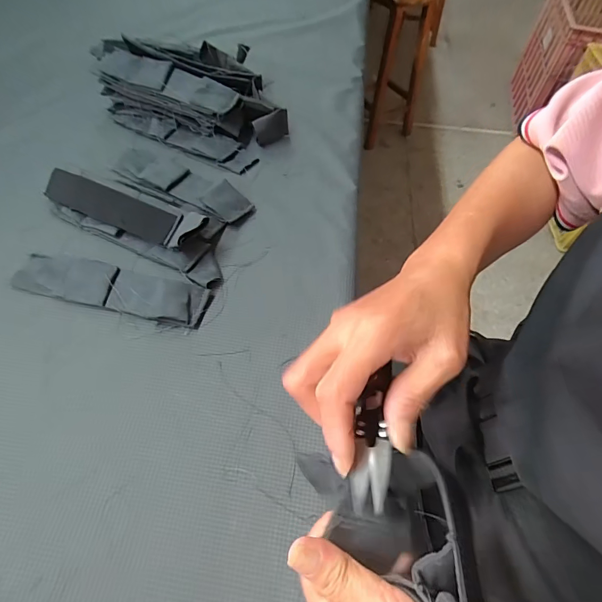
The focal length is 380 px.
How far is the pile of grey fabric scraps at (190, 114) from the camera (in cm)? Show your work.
Edge pixels: (91, 49), (288, 130)
Physical size ~ 31.4 cm
Size in the image = sqrt((288 - 91)**2 + (130 - 49)**2) = 213 px
Distance from the camera = focal length * physical size / size in the image = 380 * 31.4 / 213 = 56.0 cm
